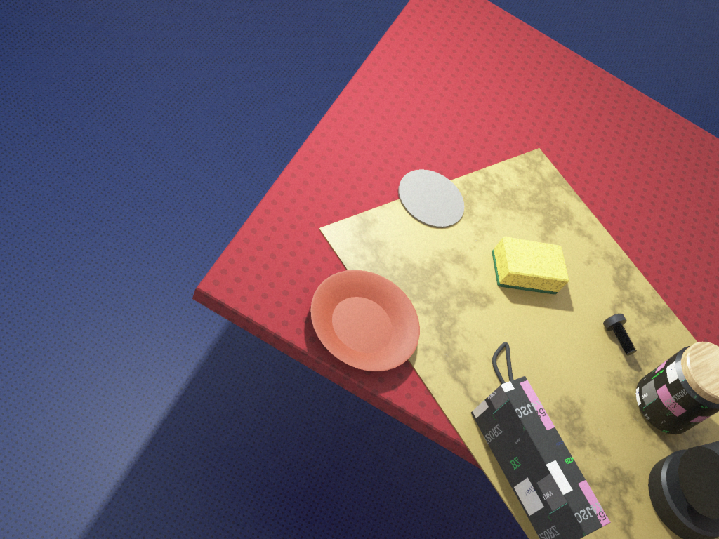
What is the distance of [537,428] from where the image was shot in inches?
37.35

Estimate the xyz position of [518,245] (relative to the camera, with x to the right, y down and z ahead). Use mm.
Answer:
(218, -32, 1155)

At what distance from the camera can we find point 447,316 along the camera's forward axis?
1097mm

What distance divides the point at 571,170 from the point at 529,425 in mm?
536

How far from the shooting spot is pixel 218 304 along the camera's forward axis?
100.4cm

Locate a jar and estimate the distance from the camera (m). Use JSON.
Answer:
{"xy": [682, 389], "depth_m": 1.045}

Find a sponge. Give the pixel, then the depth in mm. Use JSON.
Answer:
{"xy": [529, 266], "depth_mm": 1141}

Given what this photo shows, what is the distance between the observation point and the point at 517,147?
1329 mm

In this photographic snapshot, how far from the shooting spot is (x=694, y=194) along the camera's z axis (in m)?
1.413

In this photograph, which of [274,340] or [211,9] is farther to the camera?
[211,9]

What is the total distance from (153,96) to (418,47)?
800mm

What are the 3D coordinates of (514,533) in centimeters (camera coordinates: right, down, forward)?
(30.2, 51.5, 164.5)

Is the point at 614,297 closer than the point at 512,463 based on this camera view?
No

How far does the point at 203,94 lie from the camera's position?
199.5cm

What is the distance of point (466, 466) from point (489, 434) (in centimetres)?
71.4

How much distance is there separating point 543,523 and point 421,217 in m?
0.436

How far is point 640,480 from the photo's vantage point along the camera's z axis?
105.8 cm

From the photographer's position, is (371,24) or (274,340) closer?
(274,340)

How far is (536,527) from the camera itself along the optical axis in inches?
38.07
